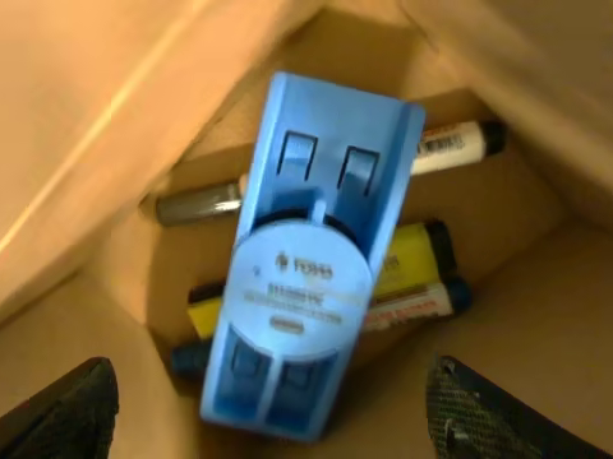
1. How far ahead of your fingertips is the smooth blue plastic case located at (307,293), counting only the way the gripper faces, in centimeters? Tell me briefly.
5.2 cm or so.
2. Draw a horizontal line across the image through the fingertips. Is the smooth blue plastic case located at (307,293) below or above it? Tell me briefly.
The smooth blue plastic case located at (307,293) appears above the fingertips in the image.
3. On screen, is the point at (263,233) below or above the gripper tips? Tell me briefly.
The point at (263,233) appears above the gripper tips in the picture.
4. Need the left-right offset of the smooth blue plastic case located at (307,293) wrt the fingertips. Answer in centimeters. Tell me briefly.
Probably 1.2 cm right.
